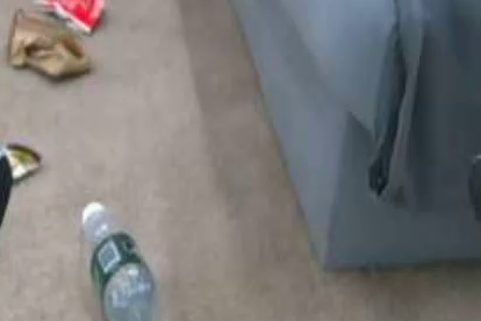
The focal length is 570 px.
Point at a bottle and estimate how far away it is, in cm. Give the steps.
Pixel: (117, 286)
Endpoints: (91, 279), (145, 261)
Apparent size = √((145 − 91)² + (279 − 261)²) = 57 px
Actual size ≈ 6.4 cm
Depth = focal length × actual size ÷ apparent size = 570 × 6.4 ÷ 57 = 64.0 cm
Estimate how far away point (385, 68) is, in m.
0.525
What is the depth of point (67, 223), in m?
0.773
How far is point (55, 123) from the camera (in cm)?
92.6
